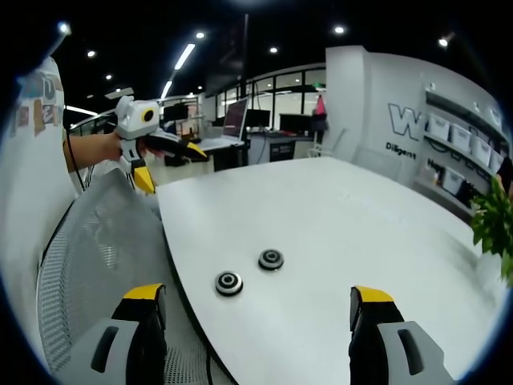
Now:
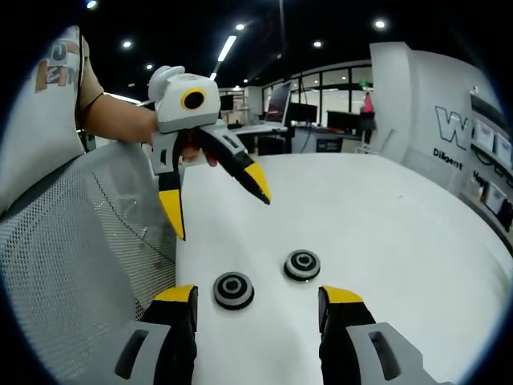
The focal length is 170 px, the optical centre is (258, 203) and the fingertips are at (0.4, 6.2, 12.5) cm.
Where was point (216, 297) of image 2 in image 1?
[217, 288]
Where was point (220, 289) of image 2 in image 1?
[220, 282]
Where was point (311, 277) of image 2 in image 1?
[278, 266]
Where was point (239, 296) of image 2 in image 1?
[233, 286]
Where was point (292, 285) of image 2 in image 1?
[266, 274]
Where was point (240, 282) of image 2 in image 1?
[233, 277]
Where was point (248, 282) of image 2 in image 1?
[238, 276]
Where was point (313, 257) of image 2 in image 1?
[277, 253]
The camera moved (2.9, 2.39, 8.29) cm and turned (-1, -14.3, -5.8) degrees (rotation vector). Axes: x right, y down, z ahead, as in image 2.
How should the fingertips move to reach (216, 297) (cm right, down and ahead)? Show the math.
In image 1: (217, 288)
Lens distortion: large, but it mostly cancels out here
With the camera's turn undone = (217, 288) rotated by (1, 14.3, 5.8) degrees = (252, 279)
Disparity in x = 252 − 216 = 36 px
Pixels from centre = 252 − 258 = -6 px
Depth = (focal length × move right − pixels from centre × move ahead) / disparity = (170 × 2.9 − (-6) × 8.29) / 36 = (493 − (-49.74)) / 36 = 542.74 / 36 = 15.1 cm
Right of the camera ≈ -4.4 cm
Down from the camera ≈ 9.6 cm
Offset = (right, down, depth) − fingertips = (-4.4, 9.6, 15.1) − (0.4, 6.2, 12.5) = (-4.8, 3.4, 2.6) cm
Between the fingers? no
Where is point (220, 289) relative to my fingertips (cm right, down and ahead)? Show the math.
In image 1: (220, 282)
Lens distortion: too large to triangulate
Estimated depth ≈ 15.7 cm
Right of the camera ≈ -3.9 cm
Down from the camera ≈ 8.9 cm
Offset = (right, down, depth) − fingertips = (-3.9, 8.9, 15.7) − (0.4, 6.2, 12.5) = (-4.3, 2.7, 3.2) cm
Between the fingers? no
